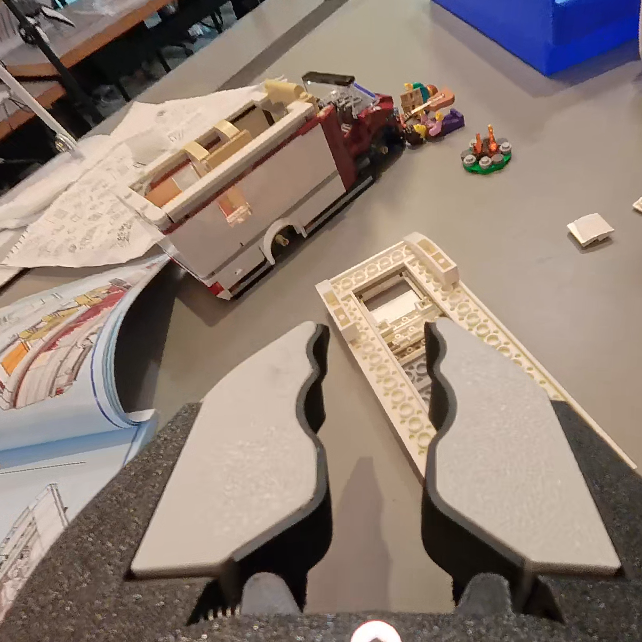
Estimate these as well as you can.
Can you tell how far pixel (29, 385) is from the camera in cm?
23.0

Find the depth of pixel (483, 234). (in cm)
24.2

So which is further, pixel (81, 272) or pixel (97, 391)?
pixel (81, 272)

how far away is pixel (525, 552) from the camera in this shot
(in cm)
5.7

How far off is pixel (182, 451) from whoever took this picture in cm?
8.3

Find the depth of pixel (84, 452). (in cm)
23.7

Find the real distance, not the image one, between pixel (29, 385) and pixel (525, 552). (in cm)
24.2

